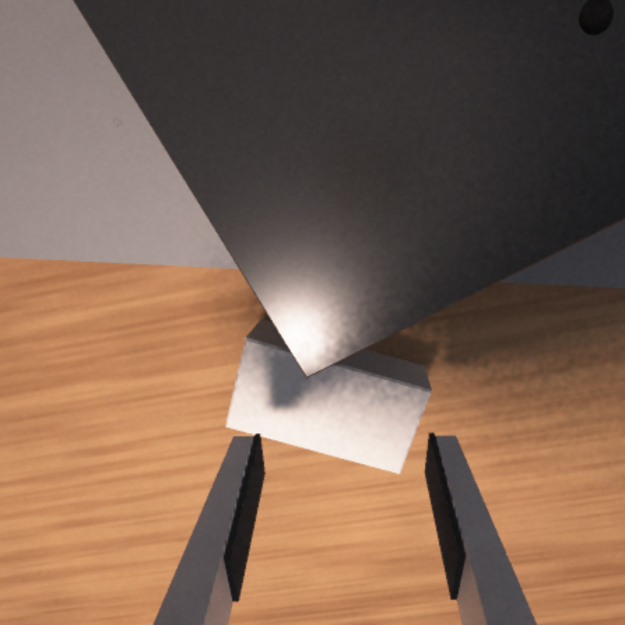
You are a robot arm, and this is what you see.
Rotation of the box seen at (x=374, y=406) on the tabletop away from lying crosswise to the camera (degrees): 15°
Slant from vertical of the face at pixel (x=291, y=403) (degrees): 90°
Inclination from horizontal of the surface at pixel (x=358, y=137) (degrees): 0°
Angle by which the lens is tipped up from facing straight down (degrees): 16°
